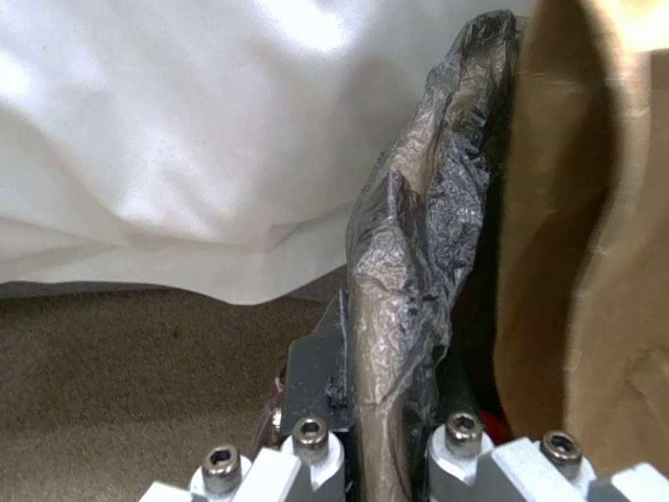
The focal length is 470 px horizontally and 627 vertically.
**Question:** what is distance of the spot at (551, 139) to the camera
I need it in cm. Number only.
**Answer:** 13

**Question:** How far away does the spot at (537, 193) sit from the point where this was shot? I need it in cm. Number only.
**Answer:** 14

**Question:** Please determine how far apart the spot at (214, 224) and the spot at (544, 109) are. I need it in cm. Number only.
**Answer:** 16

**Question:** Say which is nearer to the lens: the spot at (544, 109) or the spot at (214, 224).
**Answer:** spot at (544, 109)

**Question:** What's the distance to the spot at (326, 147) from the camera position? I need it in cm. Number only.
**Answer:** 21

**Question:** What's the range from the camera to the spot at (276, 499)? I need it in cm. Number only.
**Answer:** 8

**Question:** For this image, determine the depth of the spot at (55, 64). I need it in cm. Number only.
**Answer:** 19

